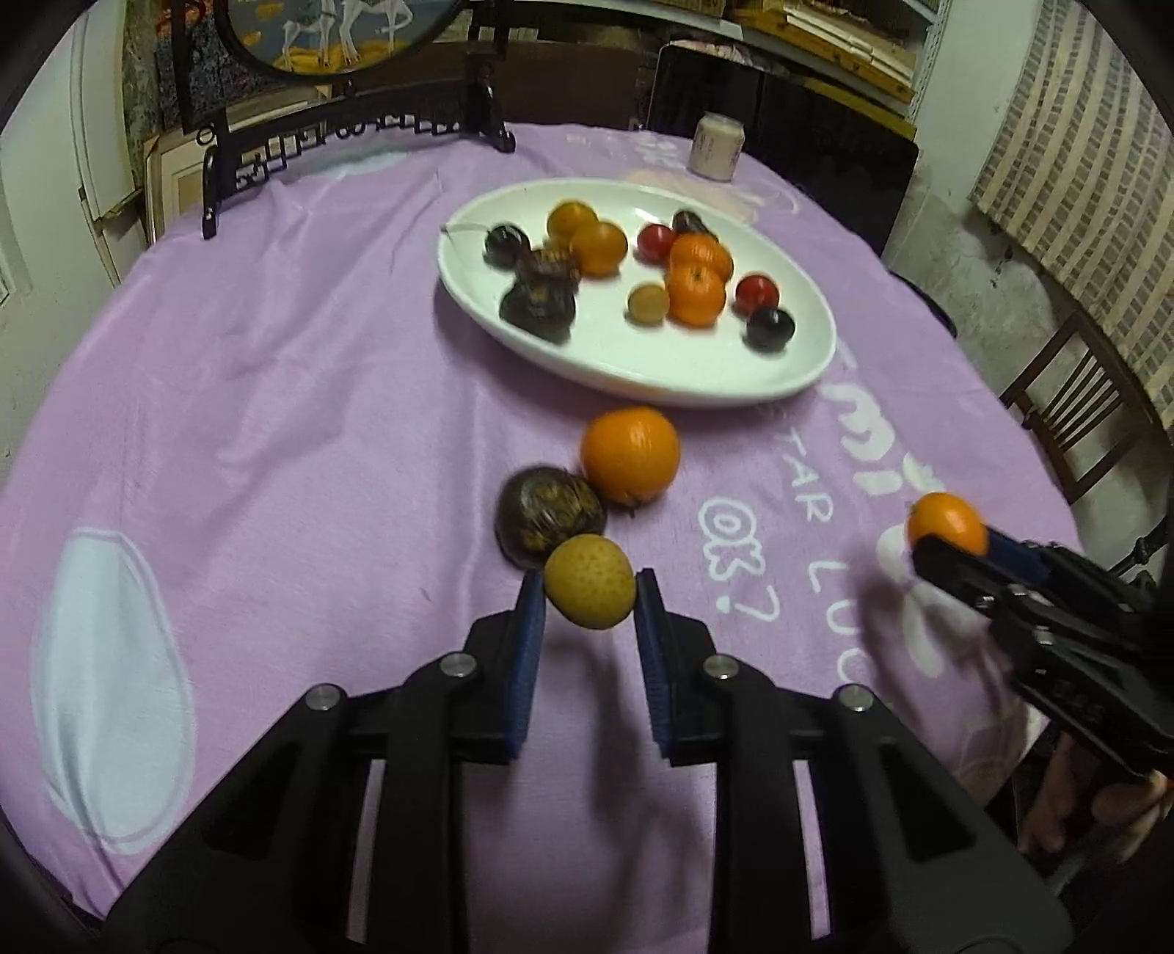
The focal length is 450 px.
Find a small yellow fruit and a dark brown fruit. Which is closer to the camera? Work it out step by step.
Small yellow fruit: pixel (588, 590), depth ≈ 10.8 cm
Dark brown fruit: pixel (547, 514), depth ≈ 15.5 cm
Depths: 10.8 < 15.5
Closer: small yellow fruit
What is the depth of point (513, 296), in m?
0.21
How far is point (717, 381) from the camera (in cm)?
23.4
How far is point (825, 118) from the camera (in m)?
1.17
